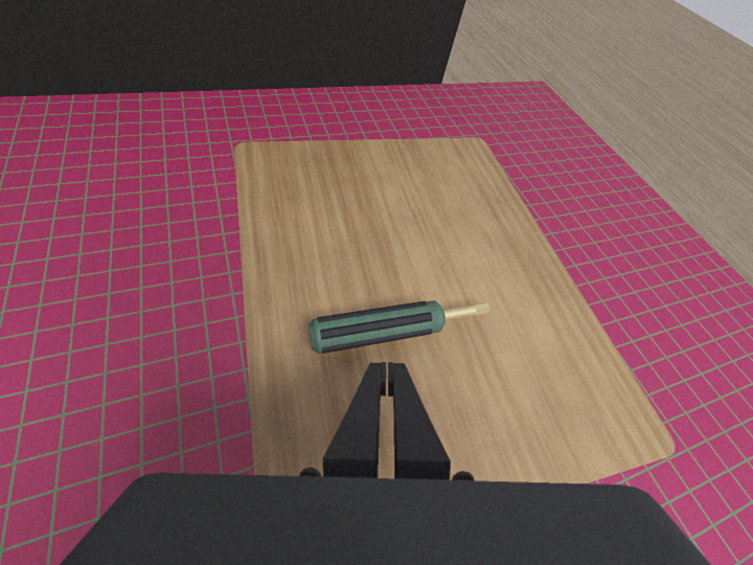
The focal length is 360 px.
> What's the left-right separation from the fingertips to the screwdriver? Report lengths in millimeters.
2 mm to the left.
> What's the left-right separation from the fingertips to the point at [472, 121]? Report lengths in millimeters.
85 mm to the right.
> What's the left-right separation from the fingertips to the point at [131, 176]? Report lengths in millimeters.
185 mm to the left.
